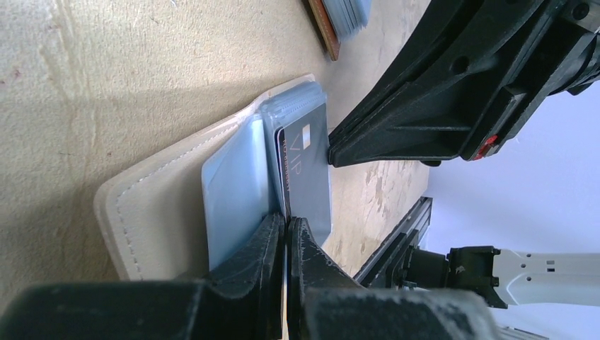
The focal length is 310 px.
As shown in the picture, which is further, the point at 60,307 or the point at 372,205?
the point at 372,205

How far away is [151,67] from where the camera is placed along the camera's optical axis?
10.5cm

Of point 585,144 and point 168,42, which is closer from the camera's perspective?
point 168,42

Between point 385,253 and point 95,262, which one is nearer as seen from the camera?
point 95,262

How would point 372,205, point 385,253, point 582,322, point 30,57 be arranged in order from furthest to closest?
1. point 582,322
2. point 385,253
3. point 372,205
4. point 30,57

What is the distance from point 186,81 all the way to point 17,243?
72 millimetres

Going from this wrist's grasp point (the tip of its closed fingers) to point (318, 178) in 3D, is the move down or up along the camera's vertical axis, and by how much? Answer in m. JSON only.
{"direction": "up", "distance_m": 0.021}

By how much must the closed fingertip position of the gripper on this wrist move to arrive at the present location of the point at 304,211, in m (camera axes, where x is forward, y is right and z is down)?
(0.011, 0.008, -0.004)

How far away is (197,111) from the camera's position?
0.12 metres

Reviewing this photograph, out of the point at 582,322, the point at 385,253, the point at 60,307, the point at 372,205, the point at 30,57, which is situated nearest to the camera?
the point at 60,307

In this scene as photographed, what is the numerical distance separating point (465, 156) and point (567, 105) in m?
0.61

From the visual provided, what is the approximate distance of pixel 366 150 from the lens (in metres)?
0.18

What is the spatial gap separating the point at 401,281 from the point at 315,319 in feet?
1.61

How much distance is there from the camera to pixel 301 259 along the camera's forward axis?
8.9cm

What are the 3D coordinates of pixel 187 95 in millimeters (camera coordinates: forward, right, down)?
(119, -46, -29)

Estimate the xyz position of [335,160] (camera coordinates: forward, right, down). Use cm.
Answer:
(17.8, 1.8, -0.6)

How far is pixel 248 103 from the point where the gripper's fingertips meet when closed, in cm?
6.1

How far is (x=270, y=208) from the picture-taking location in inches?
5.55

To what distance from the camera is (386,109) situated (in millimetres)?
163

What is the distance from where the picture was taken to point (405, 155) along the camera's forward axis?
185mm

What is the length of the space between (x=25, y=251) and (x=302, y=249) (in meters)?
0.08

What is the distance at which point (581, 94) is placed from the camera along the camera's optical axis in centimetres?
59.2

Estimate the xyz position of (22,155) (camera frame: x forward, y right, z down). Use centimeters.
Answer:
(7.8, -7.3, -0.4)

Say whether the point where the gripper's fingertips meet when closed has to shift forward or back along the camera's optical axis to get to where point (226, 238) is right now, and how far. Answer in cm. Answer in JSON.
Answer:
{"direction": "back", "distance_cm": 2.9}

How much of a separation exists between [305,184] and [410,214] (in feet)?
1.55

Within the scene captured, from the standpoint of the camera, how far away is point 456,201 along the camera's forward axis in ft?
2.44
